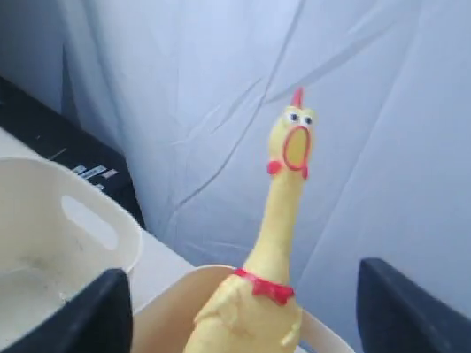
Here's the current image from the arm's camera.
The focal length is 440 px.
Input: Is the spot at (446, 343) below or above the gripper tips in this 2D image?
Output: Below.
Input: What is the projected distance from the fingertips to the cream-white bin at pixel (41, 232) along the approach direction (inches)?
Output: 11.2 in.
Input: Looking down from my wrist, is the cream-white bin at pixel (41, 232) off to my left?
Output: yes
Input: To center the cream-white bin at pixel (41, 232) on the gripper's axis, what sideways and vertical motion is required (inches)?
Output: Left 7.5 in, down 4.9 in.
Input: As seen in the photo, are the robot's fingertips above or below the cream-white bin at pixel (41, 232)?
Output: Below.
